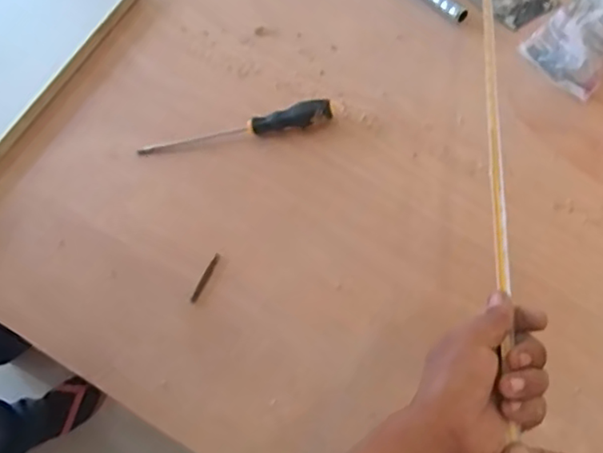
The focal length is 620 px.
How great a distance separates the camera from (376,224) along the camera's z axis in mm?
718

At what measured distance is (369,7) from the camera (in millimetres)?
833

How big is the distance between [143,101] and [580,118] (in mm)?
563

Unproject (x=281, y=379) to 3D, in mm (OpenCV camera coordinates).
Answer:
(-18, 161, 675)

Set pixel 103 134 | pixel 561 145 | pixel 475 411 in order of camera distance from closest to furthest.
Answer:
1. pixel 475 411
2. pixel 561 145
3. pixel 103 134

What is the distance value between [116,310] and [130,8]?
0.449 m

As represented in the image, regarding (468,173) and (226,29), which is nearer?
(468,173)

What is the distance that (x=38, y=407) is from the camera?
1482 millimetres

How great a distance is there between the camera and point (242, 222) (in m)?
0.747

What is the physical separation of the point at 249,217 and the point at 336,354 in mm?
193

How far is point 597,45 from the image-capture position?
0.675 meters

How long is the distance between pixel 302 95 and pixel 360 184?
15.0 centimetres

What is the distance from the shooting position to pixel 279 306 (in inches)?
27.90

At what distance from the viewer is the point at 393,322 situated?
0.665 meters

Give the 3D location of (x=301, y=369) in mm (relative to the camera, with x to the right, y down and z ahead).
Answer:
(2, 151, 676)

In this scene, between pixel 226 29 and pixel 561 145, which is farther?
pixel 226 29

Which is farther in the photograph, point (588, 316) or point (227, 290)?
point (227, 290)

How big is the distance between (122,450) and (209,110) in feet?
3.230

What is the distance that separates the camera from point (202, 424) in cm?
67.3

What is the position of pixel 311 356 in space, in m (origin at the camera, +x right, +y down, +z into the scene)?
(0.013, 0.139, 0.679)

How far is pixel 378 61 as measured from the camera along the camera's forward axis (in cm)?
79.7

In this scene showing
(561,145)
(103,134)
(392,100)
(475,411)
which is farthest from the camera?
(103,134)

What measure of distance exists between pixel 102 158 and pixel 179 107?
11.6 cm
